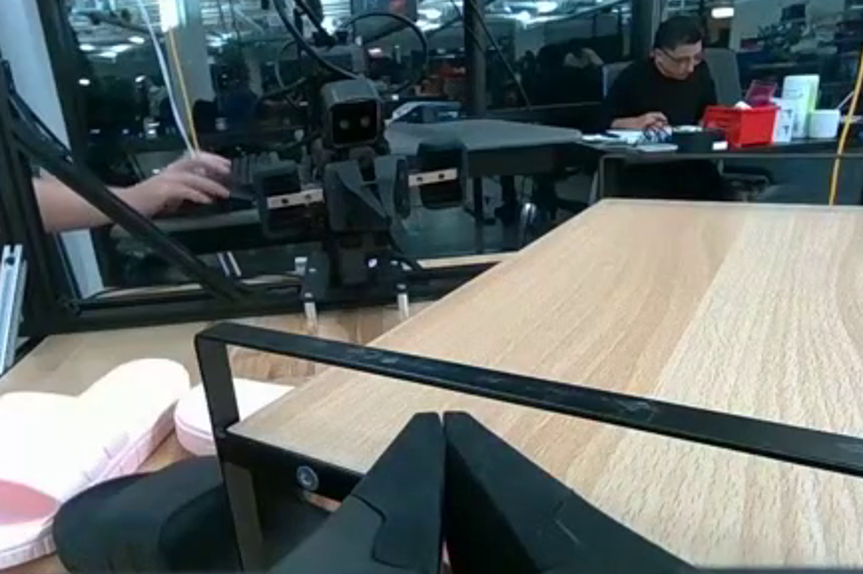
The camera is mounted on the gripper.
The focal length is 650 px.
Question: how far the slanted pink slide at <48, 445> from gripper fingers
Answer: 14.3 inches.

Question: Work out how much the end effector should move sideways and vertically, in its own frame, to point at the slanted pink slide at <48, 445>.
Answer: 8.6 inches left and 5.9 inches down.

